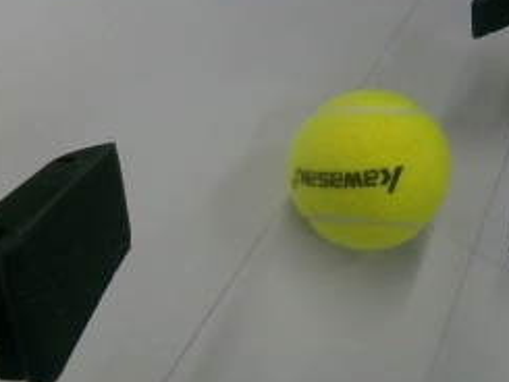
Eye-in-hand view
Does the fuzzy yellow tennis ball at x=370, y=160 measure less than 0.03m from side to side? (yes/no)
No.
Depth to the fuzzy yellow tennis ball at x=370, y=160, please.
16.2cm, roughly.
